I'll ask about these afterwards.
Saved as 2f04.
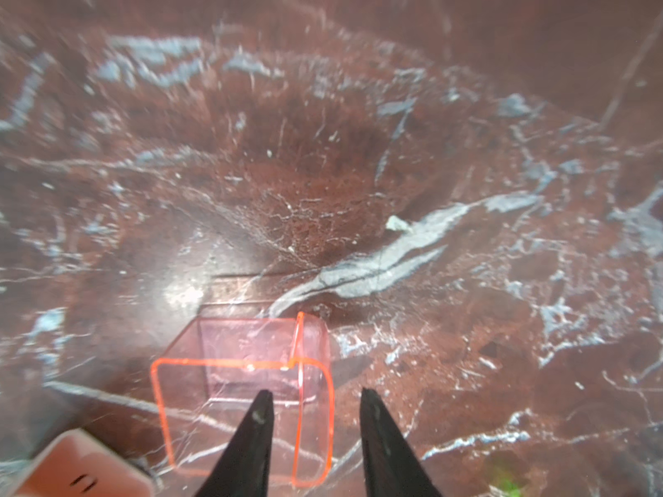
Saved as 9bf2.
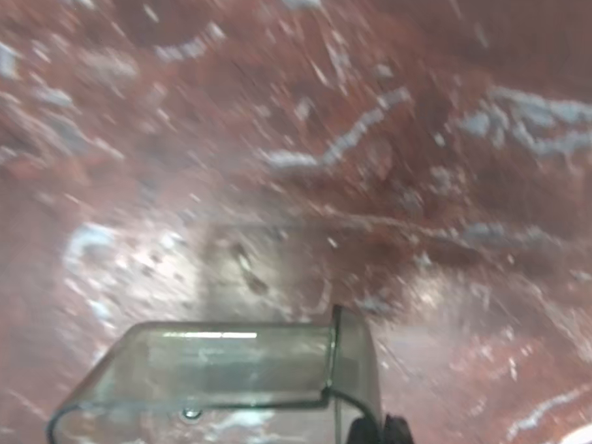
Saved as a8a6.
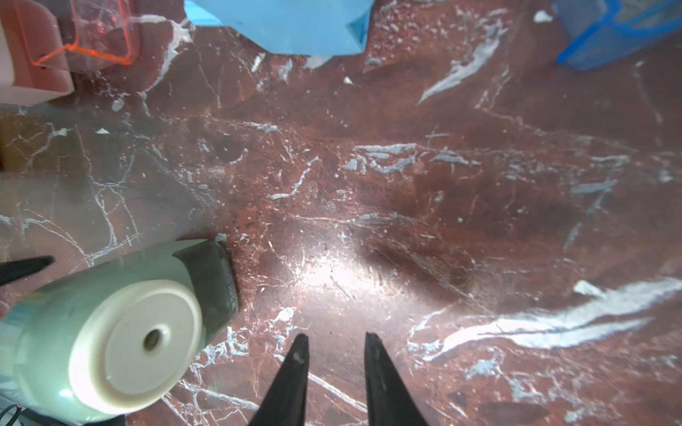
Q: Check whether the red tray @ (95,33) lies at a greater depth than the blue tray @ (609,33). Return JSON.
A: {"estimate": true}
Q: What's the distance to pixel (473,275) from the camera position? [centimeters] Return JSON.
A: {"estimate_cm": 11.3}
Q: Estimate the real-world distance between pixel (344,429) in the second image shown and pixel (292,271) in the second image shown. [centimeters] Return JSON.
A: {"estimate_cm": 4.5}
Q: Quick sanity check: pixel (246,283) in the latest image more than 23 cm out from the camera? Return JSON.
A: {"estimate": false}
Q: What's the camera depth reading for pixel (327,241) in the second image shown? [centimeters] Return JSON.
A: {"estimate_cm": 11.7}
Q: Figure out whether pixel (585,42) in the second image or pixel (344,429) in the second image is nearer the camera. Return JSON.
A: {"estimate": "pixel (585,42) in the second image"}
